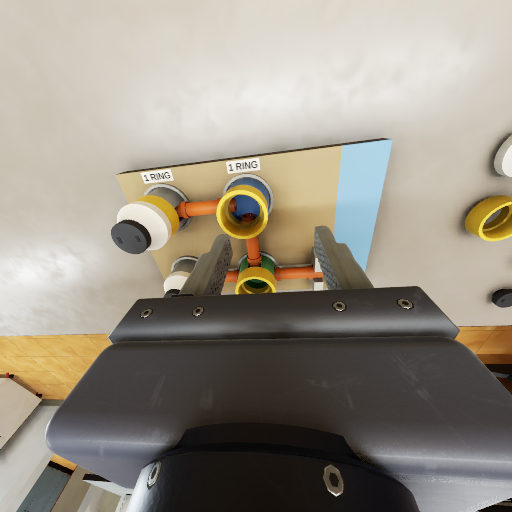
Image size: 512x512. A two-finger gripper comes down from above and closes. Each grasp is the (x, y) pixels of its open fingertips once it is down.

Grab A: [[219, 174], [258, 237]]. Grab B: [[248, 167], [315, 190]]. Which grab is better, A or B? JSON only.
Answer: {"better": "A", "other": "slips"}

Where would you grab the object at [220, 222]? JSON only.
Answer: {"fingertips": [[214, 191], [277, 213]]}

